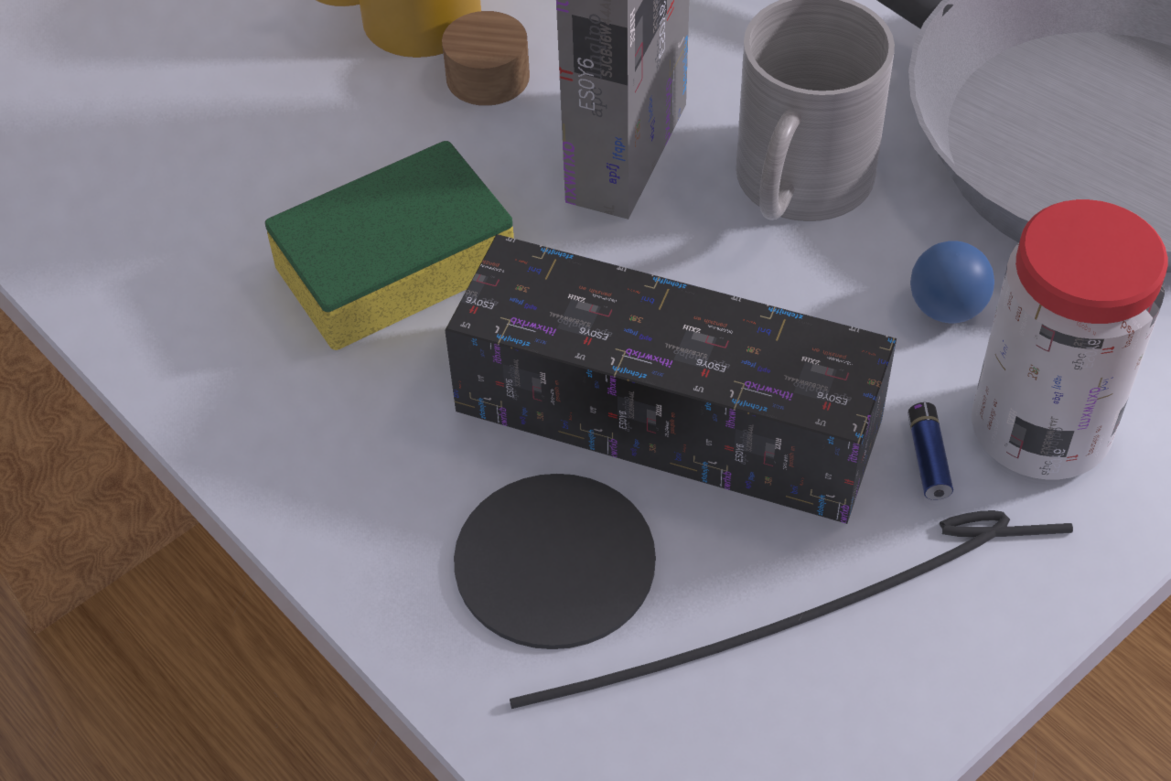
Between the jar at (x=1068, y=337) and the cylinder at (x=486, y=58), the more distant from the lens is the cylinder.
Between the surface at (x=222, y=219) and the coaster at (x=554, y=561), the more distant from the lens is the surface at (x=222, y=219).
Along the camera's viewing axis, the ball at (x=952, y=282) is 91.3 cm out.
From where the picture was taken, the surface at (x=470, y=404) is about 90.6 cm away.
